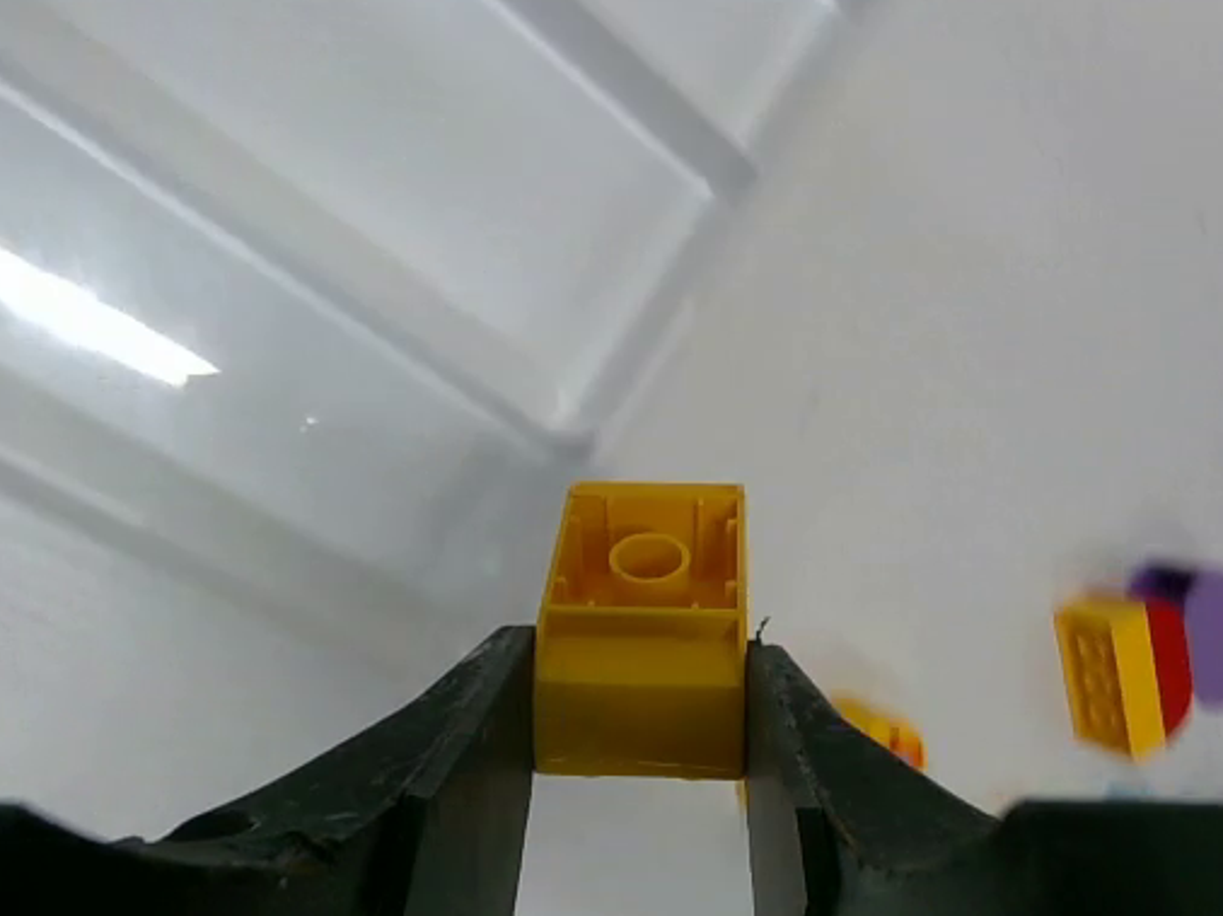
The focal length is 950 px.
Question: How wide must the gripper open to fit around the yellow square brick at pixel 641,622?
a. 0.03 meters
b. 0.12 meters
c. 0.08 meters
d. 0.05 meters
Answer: a.

